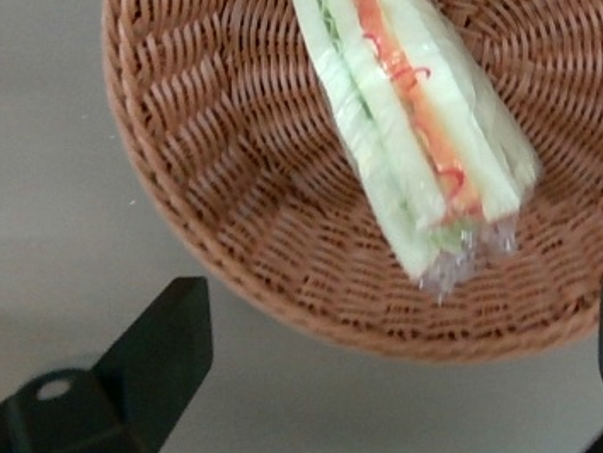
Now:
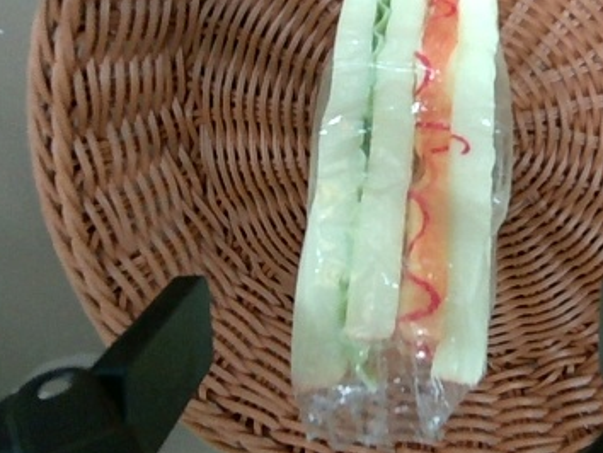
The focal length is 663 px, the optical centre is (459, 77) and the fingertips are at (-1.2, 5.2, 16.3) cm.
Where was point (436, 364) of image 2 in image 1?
[486, 212]
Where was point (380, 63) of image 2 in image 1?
[346, 57]
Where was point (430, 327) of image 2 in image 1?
[466, 194]
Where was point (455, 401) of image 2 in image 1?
[513, 225]
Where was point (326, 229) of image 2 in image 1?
[374, 178]
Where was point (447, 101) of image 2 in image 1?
[398, 51]
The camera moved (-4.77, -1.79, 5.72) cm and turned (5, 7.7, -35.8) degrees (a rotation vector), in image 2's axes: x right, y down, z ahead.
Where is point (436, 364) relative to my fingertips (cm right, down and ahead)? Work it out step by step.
Match in image 1: (486, 212)
Lens distortion: small
Corrected for the turn = (486, 212) rotated by (-5, -7.7, 35.8) degrees = (297, 234)
Disparity in x = 297 - 436 = -139 px
Pixels from centre = 297 - 459 = -162 px
Depth = (focal length * move right - pixels from centre * move ahead) / disparity = (663 * (-4.77) - (-162) * 5.72) / (-139) = (-3162.51 - (-926.64)) / (-139) = -2235.87 / (-139) = 16.1 cm
Right of the camera = (x - centre x) * depth / focal length = (436 - 459) * 16.1 / 663 = -0.6 cm
Down from the camera = (y - centre y) * depth / focal length = (364 - 77) * 16.1 / 663 = 7.0 cm
Offset = (right, down, depth) - fingertips = (-0.6, 7.0, 16.1) - (-1.2, 5.2, 16.3) = (0.6, 1.8, -0.2) cm
Is that point where the fingertips would close? maybe
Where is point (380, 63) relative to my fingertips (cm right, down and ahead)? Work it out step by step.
Match in image 1: (346, 57)
Lens distortion: small
Corrected for the turn = (346, 57) rotated by (-5, -7.7, 35.8) degrees = (275, 20)
Disparity in x = 275 - 380 = -105 px
Pixels from centre = 275 - 459 = -184 px
Depth = (focal length * move right - pixels from centre * move ahead) / disparity = (663 * (-4.77) - (-184) * 5.72) / (-105) = (-3162.51 - (-1052.48)) / (-105) = -2110.03 / (-105) = 20.1 cm
Right of the camera = (x - centre x) * depth / focal length = (380 - 459) * 20.1 / 663 = -2.4 cm
Down from the camera = (y - centre y) * depth / focal length = (63 - 77) * 20.1 / 663 = -0.4 cm
Offset = (right, down, depth) - fingertips = (-2.4, -0.4, 20.1) - (-1.2, 5.2, 16.3) = (-1.2, -5.6, 3.8) cm
Is that point where the fingertips would close? no
